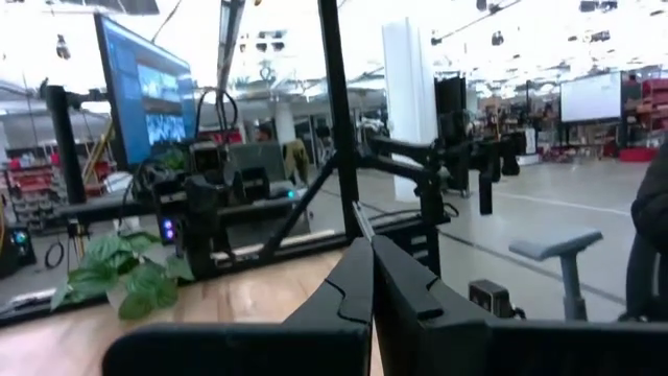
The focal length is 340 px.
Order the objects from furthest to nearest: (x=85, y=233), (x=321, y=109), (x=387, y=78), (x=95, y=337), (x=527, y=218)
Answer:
(x=321, y=109), (x=387, y=78), (x=527, y=218), (x=85, y=233), (x=95, y=337)

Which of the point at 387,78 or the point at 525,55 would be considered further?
the point at 525,55

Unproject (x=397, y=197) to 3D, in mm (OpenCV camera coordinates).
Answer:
(835, 95, 4706)

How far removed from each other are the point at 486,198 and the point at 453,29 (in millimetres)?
5237

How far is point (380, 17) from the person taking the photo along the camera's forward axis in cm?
466.2

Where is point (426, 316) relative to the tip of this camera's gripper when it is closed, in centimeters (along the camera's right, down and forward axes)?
(0.6, 0.3, -5.0)

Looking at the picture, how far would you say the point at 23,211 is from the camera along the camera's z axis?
471.9 cm

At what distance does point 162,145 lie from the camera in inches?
47.30

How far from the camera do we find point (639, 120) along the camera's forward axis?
469.7cm

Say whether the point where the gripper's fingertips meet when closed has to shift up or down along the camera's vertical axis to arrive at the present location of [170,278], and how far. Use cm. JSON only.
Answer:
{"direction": "down", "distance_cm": 14.2}

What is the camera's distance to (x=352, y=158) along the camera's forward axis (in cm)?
80.7

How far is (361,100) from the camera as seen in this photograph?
5.03m

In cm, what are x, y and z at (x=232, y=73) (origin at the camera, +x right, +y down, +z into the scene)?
(-151.5, -169.7, 487.3)

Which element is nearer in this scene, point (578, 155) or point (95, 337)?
point (95, 337)

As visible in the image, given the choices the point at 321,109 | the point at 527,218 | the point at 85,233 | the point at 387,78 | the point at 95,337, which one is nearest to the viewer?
the point at 95,337

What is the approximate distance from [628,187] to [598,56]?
2072 millimetres

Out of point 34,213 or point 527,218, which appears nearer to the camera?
point 527,218

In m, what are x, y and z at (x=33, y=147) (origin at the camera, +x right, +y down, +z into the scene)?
(-4.241, -0.605, 4.680)

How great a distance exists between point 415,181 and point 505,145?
23.6 centimetres

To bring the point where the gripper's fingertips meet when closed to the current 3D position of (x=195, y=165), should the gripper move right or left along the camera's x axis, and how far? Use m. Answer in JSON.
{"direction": "left", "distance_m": 0.257}

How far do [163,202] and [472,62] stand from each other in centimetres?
570.1

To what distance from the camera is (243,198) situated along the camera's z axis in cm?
59.9

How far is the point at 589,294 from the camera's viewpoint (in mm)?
2082

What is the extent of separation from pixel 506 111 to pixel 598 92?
3.762 ft

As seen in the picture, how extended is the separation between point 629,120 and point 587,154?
0.66 meters

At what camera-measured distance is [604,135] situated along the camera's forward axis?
4.88 meters

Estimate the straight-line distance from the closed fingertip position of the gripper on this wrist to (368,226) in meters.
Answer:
0.69
